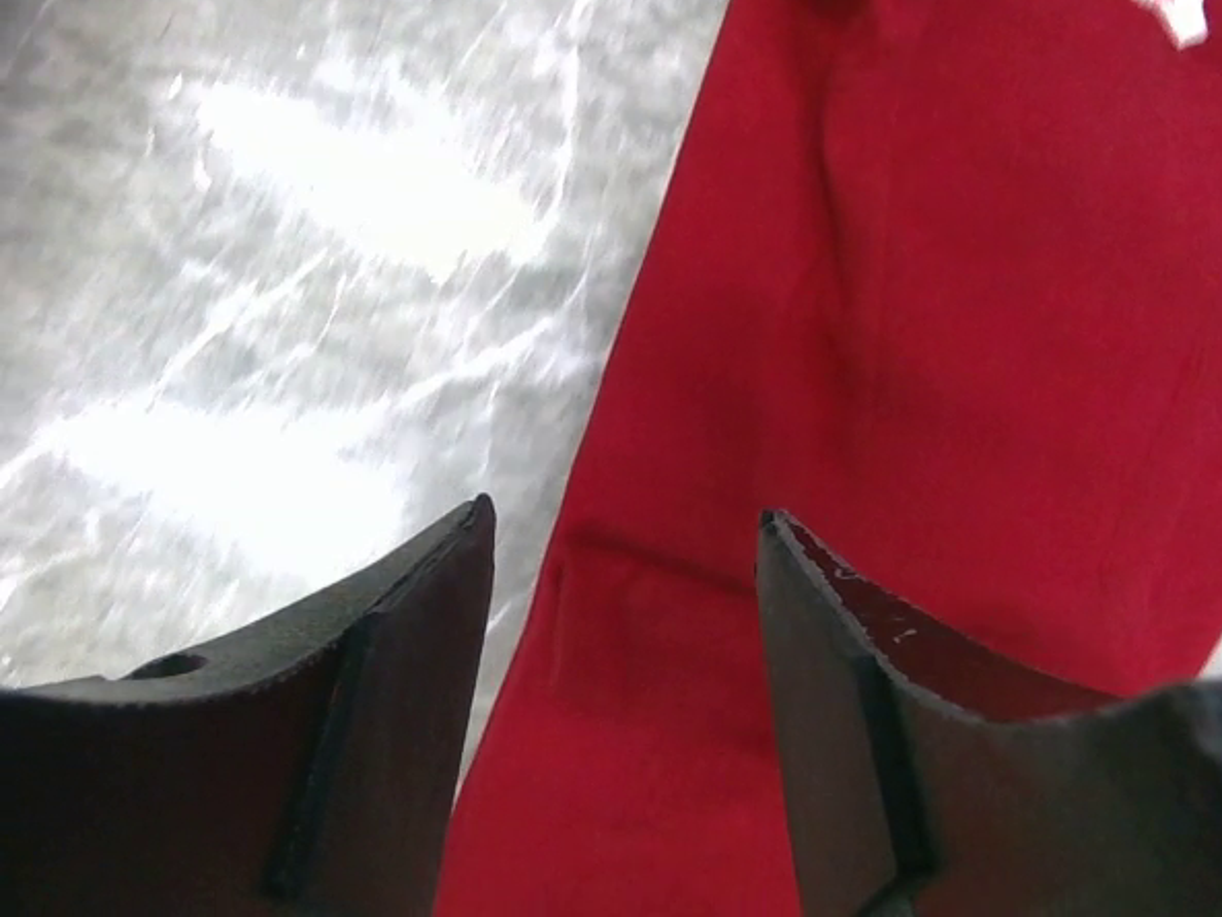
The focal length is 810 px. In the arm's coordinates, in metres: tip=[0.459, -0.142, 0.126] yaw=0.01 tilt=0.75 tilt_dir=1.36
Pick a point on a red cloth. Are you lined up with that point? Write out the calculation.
Red cloth: pixel (973, 308)
Going straight down, the gripper lands at: (570, 431)
Offset right in the picture ~ 0.130 m
Offset up in the picture ~ 0.040 m
Picture right, in the arm's axes = (cos(yaw), sin(yaw)) = (cos(0.01), sin(0.01)) = (1.000, 0.010)
Picture up, in the arm's axes = (-sin(yaw), cos(yaw)) = (-0.010, 1.000)
Move = offset right * picture right + offset up * picture up = 0.130 * (1.000, 0.010) + 0.040 * (-0.010, 1.000) = (0.130, 0.041) m
Goal = tip + move = (0.459, -0.142) + (0.130, 0.041) = (0.589, -0.101) m
Length of the move = sqrt(0.130**2 + 0.041**2) = 0.136 m
Lined up (within 0.02 m)? 0.136 >= 0.02, so no
